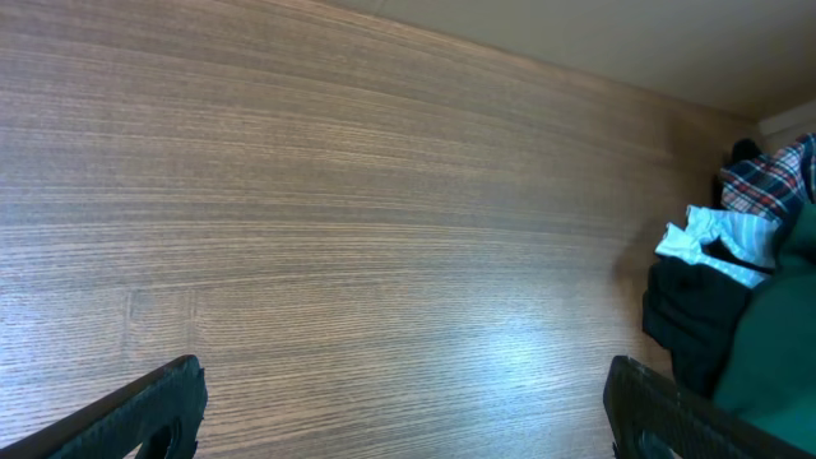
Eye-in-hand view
To grasp the dark green garment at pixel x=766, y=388, the jaws have to slide right.
The camera is separated from the dark green garment by 0.377 meters.
